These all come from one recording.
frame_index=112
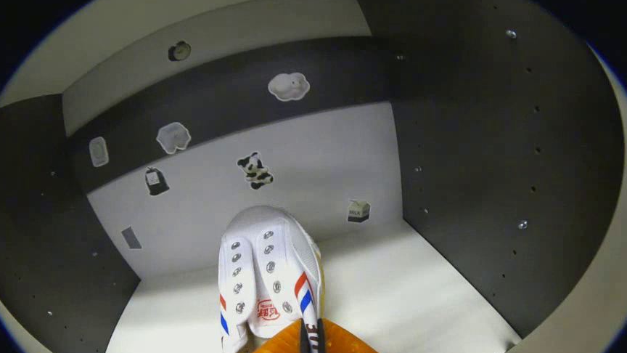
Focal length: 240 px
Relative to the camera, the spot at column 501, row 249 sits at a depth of 15.2 centimetres.
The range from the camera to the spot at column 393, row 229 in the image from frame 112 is 35.0 centimetres.
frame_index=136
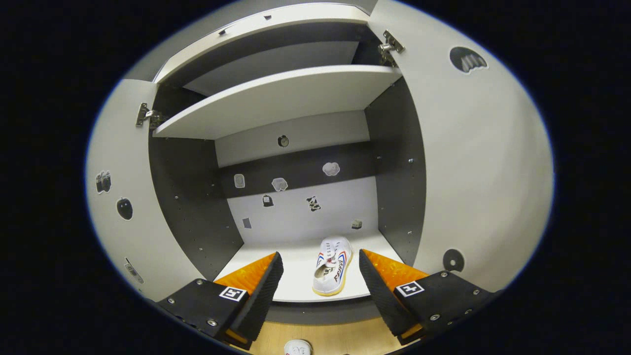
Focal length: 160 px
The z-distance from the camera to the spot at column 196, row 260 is 27.3 centimetres.
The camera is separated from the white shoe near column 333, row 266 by 30.6 centimetres.
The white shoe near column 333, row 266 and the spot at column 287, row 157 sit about 36.2 centimetres from each other.
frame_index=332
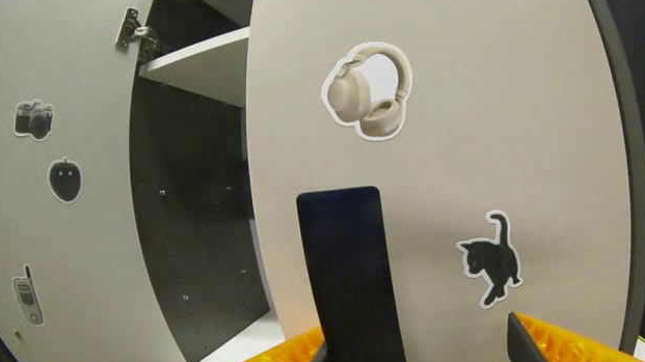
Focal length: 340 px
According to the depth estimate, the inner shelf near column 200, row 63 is 37.9 centimetres from the camera.
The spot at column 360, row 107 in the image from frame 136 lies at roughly 39.9 centimetres from the camera.
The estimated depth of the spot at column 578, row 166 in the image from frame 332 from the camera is 17.5 centimetres.
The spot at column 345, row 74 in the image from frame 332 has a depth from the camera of 20.3 centimetres.
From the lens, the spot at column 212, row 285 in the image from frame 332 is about 49.8 centimetres away.
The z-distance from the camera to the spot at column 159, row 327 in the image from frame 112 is 20.1 centimetres.
